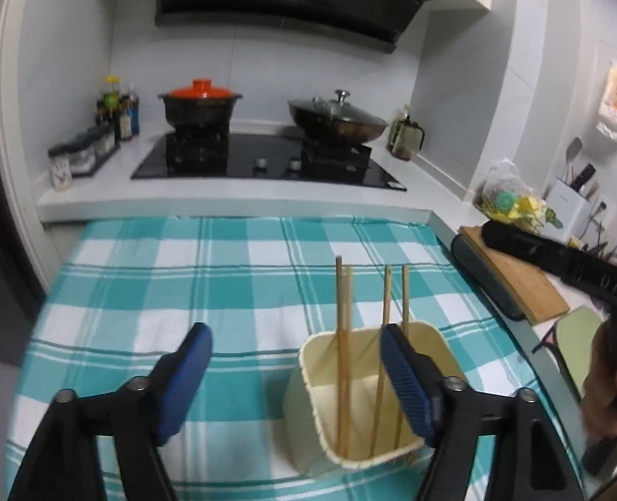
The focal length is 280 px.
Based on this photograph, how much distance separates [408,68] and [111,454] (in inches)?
56.53

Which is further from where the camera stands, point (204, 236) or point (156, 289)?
point (204, 236)

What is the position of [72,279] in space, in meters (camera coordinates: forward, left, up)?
(0.356, 0.412, -0.049)

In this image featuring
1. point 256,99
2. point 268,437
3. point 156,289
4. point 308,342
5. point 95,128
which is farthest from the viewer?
point 256,99

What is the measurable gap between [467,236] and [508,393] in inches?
14.71

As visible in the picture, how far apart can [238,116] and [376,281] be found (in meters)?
0.83

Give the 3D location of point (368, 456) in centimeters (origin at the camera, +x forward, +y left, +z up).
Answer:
(25.4, -7.3, -23.9)

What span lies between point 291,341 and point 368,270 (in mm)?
228

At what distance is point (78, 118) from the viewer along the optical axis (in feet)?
1.77

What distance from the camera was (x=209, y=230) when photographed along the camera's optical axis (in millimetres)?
534

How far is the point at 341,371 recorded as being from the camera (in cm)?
25.0

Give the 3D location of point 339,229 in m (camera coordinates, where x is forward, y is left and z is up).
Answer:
(0.622, -0.069, 0.047)

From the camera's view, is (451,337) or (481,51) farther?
(481,51)

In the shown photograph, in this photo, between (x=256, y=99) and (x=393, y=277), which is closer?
(x=393, y=277)

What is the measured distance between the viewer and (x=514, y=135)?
2.313ft

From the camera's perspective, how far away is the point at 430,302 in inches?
19.18

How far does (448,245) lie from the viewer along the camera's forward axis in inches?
25.45

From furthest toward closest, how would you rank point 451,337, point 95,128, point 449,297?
point 95,128 → point 449,297 → point 451,337

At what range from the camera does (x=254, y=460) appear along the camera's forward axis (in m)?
0.23

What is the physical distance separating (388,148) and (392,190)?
508 mm

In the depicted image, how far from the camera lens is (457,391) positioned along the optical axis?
2.85 inches

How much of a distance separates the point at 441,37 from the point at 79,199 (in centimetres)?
133.2

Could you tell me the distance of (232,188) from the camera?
586 mm
